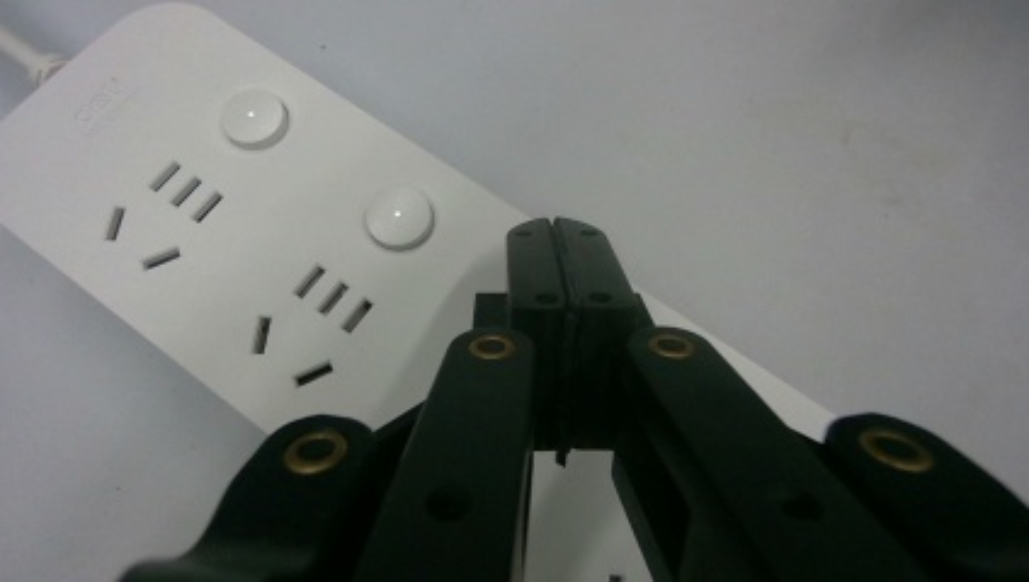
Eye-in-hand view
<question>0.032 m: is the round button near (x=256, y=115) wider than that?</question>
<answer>No</answer>
